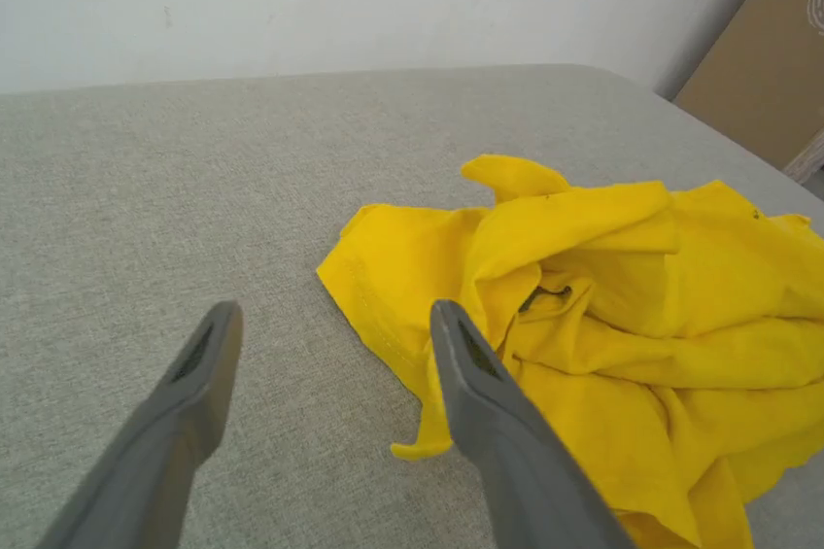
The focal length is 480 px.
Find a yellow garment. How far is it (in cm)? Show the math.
Location: (717, 344)
Endpoints: (359, 209), (817, 450)
Size in pixels = sqrt((817 - 359)**2 + (450 - 209)**2) = 518 px
True size ~ 24.1 cm
Distance = focal length * true size / size in pixels = 480 * 24.1 / 518 = 22.3 cm
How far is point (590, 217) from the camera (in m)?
0.16
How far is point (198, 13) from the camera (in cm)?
47.5
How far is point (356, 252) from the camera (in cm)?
20.9
